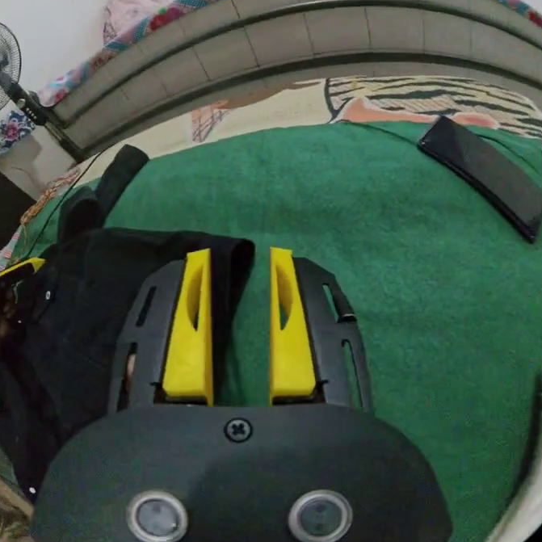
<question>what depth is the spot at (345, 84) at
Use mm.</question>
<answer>360 millimetres</answer>
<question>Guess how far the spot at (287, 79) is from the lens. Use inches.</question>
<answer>29.2 inches</answer>
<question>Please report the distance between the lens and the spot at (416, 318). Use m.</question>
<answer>0.171 metres</answer>
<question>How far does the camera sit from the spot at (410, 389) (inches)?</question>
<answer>5.9 inches</answer>
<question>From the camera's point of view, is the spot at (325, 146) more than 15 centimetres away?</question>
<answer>Yes</answer>
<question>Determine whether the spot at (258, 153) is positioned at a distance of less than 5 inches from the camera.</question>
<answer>No</answer>
